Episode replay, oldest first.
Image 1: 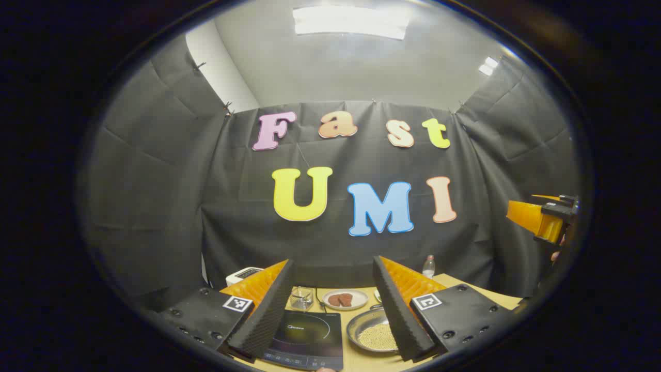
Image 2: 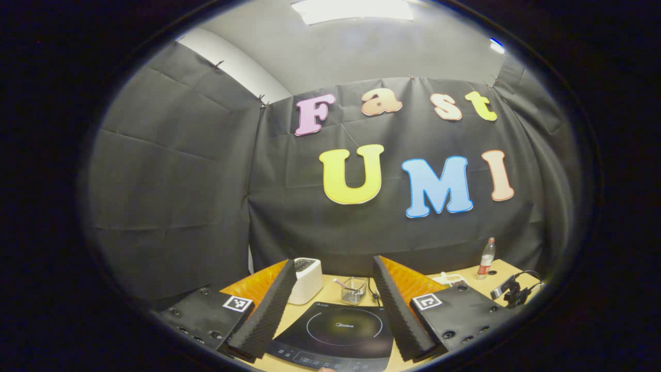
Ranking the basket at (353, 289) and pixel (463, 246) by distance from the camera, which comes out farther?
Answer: My answer is pixel (463, 246).
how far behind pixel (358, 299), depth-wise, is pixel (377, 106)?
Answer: About 39.6 centimetres.
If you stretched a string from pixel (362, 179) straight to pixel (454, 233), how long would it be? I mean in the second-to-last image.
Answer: They're about 71.8 centimetres apart.
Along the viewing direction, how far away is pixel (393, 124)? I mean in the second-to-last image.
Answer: I'd say 103.3 centimetres.
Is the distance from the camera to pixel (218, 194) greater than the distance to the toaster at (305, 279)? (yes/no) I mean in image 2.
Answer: yes
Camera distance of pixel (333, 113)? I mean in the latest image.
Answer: Approximately 98.3 centimetres.
